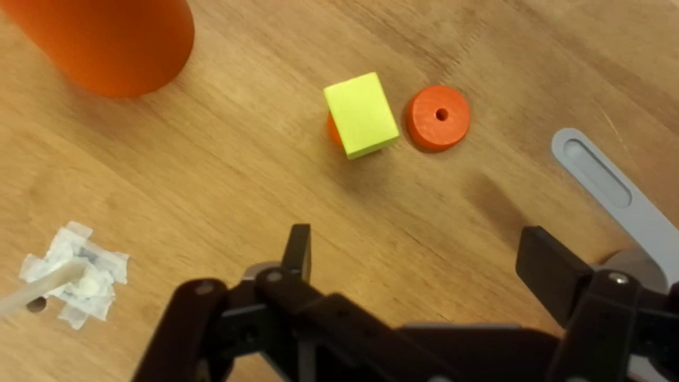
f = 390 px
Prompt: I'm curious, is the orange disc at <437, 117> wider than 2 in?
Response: No

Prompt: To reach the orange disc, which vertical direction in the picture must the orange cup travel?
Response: down

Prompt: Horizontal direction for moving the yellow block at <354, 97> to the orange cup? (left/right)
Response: left

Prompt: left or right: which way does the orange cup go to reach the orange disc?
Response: right

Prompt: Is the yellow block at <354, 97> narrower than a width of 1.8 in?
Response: Yes

